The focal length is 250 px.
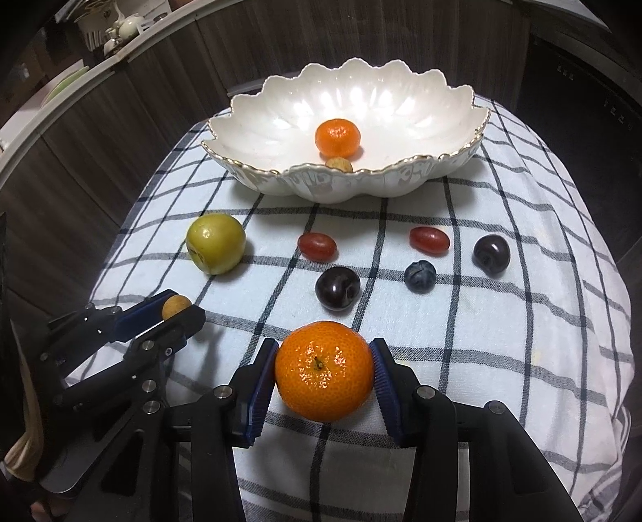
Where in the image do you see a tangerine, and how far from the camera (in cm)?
(324, 371), 8.7 cm

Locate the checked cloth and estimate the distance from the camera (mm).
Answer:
[483, 342], 128 mm

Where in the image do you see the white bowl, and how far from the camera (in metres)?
(402, 175), 0.140 metres

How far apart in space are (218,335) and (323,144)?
0.622 ft

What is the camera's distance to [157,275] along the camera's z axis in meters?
0.21

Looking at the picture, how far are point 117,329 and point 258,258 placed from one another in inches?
4.73

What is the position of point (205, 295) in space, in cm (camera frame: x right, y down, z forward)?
(-9.3, 2.7, 18.6)

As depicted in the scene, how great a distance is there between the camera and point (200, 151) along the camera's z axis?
0.32 meters

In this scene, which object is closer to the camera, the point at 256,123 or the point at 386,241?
the point at 386,241

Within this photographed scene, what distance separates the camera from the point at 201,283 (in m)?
0.19

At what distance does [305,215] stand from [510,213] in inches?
7.23

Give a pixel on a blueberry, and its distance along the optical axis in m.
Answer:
(420, 275), 0.150 m

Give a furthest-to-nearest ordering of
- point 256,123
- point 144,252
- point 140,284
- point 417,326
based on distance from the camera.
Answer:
point 256,123 > point 144,252 > point 140,284 > point 417,326

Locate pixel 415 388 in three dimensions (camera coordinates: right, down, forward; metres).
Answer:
(0.033, 0.043, 0.073)

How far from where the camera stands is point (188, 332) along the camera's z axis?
5.22 inches

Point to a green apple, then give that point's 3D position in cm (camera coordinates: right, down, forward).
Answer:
(215,243), at (-7.4, -1.3, 16.5)

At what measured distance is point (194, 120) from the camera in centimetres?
79.3

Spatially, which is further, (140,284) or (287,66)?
(287,66)

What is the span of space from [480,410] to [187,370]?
7.08 inches

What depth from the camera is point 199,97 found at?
2.302 ft

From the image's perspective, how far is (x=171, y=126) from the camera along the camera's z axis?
802 mm

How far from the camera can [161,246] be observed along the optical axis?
0.23 meters
